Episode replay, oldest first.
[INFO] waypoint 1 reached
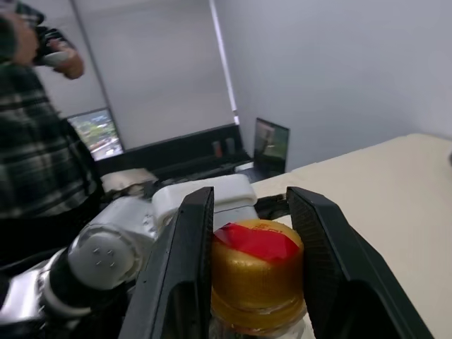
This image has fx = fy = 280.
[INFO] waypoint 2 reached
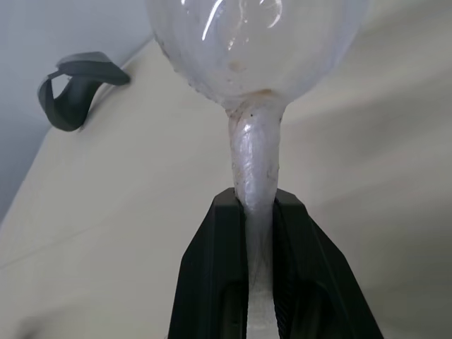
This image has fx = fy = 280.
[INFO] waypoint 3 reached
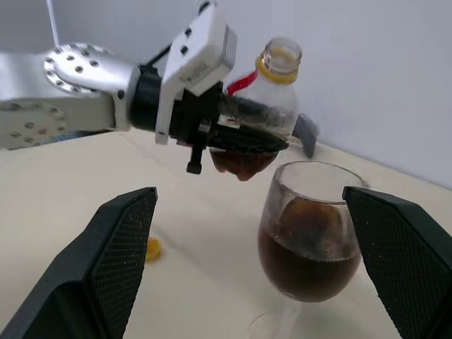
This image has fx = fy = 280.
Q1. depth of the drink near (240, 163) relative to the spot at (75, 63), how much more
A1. about 4.2cm

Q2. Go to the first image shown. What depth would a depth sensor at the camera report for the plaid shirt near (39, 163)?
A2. about 79.3cm

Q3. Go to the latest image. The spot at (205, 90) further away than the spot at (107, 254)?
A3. yes

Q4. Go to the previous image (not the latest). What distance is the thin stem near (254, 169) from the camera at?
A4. about 7.4cm

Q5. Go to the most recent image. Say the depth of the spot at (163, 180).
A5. about 49.8cm

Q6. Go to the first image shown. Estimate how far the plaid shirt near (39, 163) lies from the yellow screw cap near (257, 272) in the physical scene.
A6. about 89.9cm

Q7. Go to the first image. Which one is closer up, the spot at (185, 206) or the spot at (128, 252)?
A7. the spot at (185, 206)

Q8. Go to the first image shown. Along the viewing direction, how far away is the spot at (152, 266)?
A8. about 6.2cm

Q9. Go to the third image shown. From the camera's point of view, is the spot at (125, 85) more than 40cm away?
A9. no

